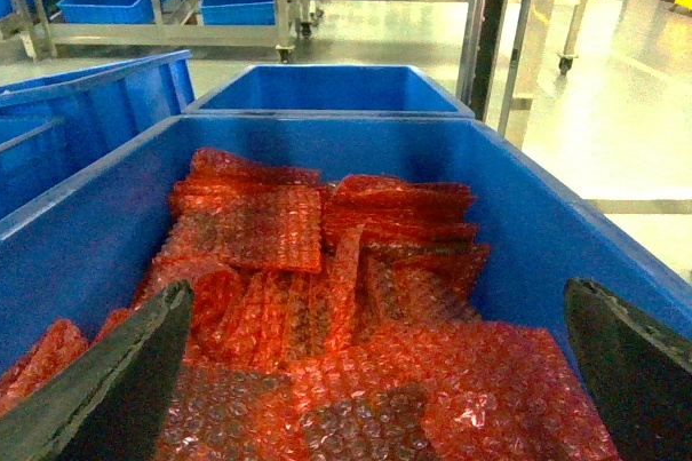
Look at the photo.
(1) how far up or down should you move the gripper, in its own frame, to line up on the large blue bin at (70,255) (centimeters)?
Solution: 11.4 down
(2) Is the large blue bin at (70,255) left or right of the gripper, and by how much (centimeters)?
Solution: 18.4 to the left
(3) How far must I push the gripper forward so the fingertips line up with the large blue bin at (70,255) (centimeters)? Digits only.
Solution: 15.9
